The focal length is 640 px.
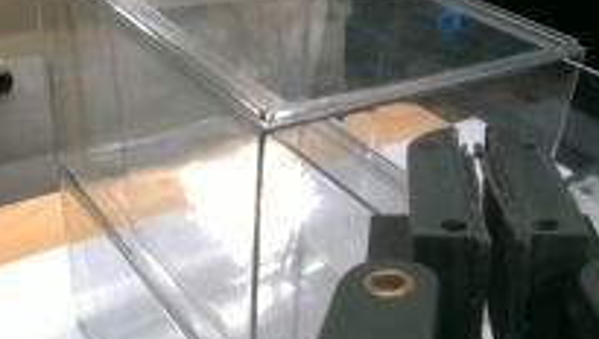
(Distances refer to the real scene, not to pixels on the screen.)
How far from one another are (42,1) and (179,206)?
13.0cm

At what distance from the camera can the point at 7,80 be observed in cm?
212.2

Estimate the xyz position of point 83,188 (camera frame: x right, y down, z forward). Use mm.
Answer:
(-99, 8, 317)

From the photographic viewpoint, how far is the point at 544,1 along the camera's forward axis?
1.028 m

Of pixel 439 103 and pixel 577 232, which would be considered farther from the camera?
pixel 439 103

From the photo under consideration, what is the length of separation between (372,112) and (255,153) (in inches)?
1.60

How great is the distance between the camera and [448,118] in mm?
217

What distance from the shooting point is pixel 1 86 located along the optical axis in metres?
2.113

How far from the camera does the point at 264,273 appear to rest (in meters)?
0.188

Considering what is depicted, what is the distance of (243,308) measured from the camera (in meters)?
0.201

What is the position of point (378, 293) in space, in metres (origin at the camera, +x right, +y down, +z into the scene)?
(0.009, 0.013, 0.069)

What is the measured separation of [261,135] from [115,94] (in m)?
0.106

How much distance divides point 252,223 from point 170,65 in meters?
0.057

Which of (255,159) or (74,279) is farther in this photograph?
(74,279)

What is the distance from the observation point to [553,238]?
74 millimetres

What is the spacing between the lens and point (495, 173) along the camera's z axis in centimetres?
9.4

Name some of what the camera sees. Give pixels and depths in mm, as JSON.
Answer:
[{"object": "box", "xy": [226, 159], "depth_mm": 187}]

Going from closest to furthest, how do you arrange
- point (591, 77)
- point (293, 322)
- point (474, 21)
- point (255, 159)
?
point (255, 159)
point (293, 322)
point (591, 77)
point (474, 21)
